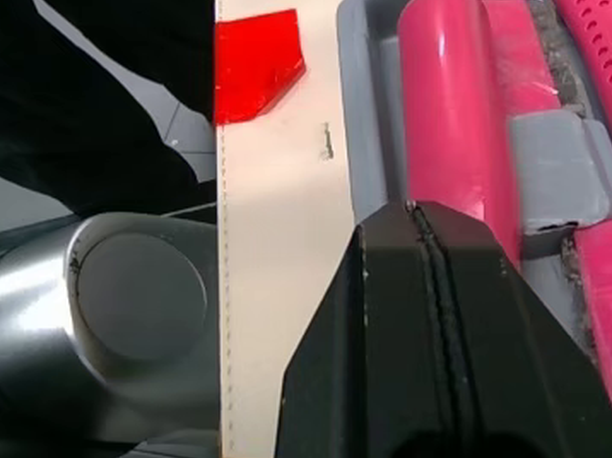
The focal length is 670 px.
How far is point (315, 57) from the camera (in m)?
0.204
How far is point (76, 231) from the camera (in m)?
0.271
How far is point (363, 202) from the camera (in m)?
0.154
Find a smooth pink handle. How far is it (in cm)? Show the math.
Position in the image: (447, 120)
Edges: (406, 132), (507, 123)
Span in the image = √((507 - 406)² + (132 - 123)²) = 101 px
True span ≈ 2.3 cm
Depth = focal length · true span / span in the image = 670 · 2.3 / 101 = 15.3 cm
